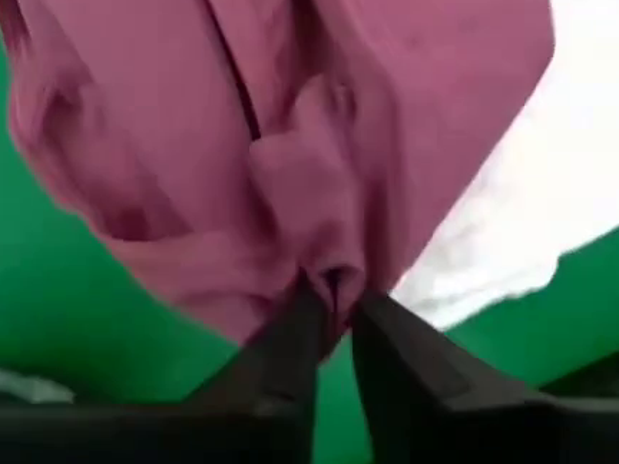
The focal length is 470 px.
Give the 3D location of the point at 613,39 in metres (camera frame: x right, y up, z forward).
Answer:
(0.131, 0.083, 0.201)

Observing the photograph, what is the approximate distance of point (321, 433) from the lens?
21.1cm

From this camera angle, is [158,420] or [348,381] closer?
[158,420]

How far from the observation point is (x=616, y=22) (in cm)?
20.0

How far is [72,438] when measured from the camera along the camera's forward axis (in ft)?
0.110

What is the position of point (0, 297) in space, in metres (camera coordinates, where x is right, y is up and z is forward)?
(-0.120, -0.025, 0.175)

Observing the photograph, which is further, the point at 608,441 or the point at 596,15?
the point at 596,15

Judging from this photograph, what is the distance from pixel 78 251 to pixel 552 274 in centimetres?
20.7

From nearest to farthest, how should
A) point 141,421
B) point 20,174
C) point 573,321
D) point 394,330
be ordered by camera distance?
point 141,421
point 394,330
point 20,174
point 573,321

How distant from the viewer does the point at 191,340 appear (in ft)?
0.631

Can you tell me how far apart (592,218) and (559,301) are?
0.041 meters

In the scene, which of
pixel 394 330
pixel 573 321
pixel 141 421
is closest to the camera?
pixel 141 421

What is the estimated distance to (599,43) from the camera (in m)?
0.201

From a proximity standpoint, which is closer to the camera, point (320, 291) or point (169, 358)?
point (320, 291)

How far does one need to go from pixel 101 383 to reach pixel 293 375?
0.516 ft

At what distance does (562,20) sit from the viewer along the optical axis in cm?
19.5

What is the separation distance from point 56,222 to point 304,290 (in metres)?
0.124

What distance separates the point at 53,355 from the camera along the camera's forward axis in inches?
7.21

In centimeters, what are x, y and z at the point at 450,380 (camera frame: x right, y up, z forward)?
(1.9, -2.0, 6.3)

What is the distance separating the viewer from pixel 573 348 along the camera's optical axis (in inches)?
8.98

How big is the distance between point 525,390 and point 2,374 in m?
0.160

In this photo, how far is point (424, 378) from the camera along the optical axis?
6.7 centimetres

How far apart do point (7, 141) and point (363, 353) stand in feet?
0.497
